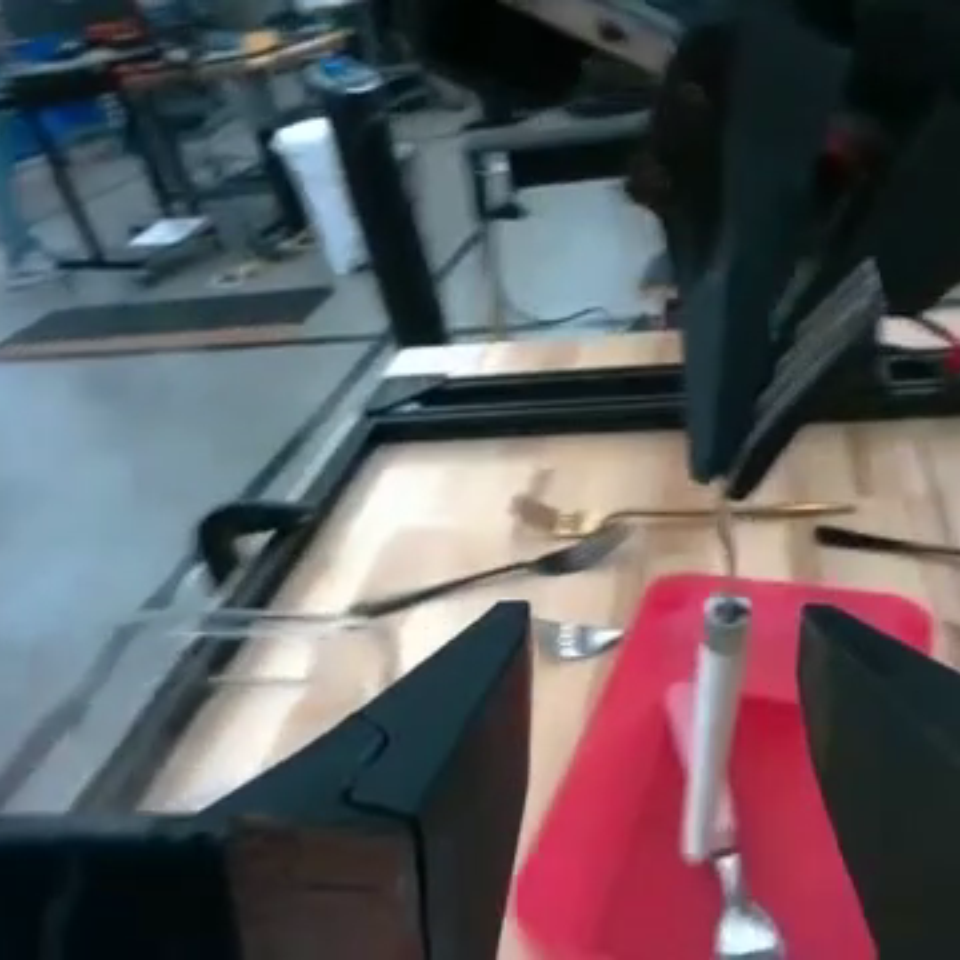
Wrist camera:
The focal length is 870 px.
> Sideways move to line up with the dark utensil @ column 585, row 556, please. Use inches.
left: 0.5 inches
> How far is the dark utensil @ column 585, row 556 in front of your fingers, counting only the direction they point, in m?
0.391 meters
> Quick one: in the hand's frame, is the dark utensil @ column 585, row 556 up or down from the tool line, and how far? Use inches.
down: 6.5 inches
